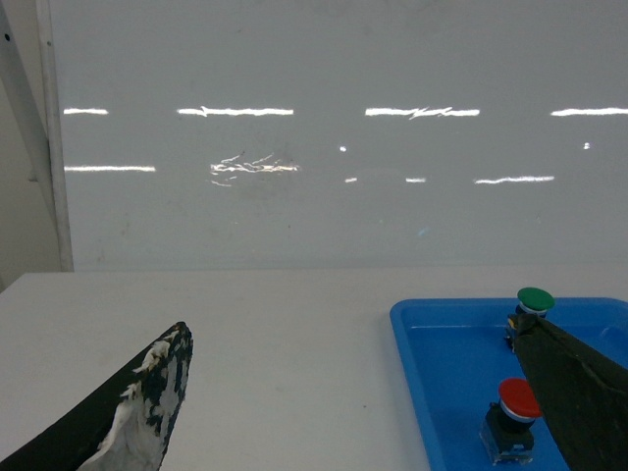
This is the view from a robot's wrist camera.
The green button at (x=535, y=300) appears at a camera distance of 0.44 meters.
The spot at (x=239, y=183) lies at roughly 0.63 meters from the camera.
The camera sees the spot at (x=486, y=20) at a depth of 0.59 meters.
Along the camera's viewing axis, the spot at (x=136, y=188) is 0.62 meters out.
The distance from the spot at (x=237, y=234) to the green button at (x=535, y=300) is 0.44 meters.
